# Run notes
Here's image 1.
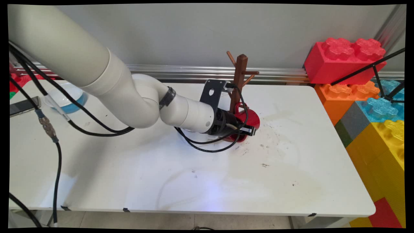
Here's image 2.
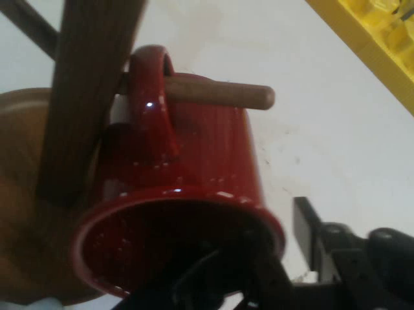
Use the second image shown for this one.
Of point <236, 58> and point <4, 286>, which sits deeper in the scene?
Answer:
Comparing how far point <236, 58> and point <4, 286> are from the camera, the farther is point <236, 58>.
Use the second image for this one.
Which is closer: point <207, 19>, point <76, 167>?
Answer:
Between point <207, 19> and point <76, 167>, the one that comes first in depth is point <76, 167>.
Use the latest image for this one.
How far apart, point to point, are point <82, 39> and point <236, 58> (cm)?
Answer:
Point <82, 39> and point <236, 58> sit about 29.3 centimeters from each other.
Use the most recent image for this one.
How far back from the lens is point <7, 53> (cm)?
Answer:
Along the camera's viewing axis, point <7, 53> is 29.8 centimeters out.
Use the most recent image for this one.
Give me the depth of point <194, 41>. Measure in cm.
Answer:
Point <194, 41> lies at roughly 39.6 centimeters from the camera.
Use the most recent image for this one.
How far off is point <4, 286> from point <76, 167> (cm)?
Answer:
Measured point to point, point <76, 167> and point <4, 286> are 8.3 centimeters apart.
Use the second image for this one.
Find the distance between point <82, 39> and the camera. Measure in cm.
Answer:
From the lens, point <82, 39> is about 13.5 centimeters away.
